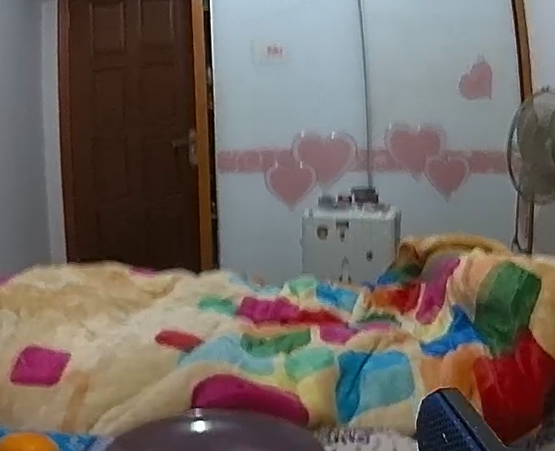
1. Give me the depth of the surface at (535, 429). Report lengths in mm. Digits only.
635
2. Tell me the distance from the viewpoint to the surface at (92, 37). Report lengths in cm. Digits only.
280.4
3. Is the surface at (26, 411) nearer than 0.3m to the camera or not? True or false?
false
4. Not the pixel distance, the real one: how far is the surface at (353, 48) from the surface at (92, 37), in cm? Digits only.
155.1
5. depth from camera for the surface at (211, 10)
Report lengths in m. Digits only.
2.235
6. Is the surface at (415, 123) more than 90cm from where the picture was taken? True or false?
true
